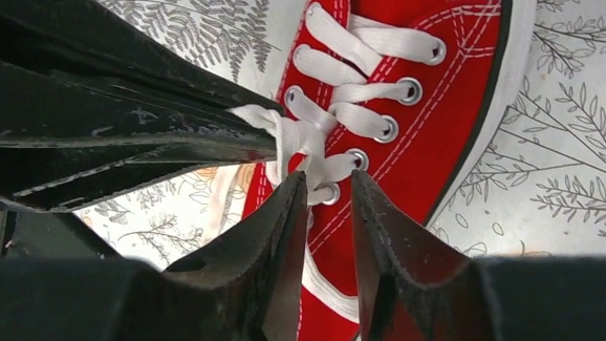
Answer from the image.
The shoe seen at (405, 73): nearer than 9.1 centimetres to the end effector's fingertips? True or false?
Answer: true
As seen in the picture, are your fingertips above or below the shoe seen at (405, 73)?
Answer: below
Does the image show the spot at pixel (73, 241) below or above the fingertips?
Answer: below
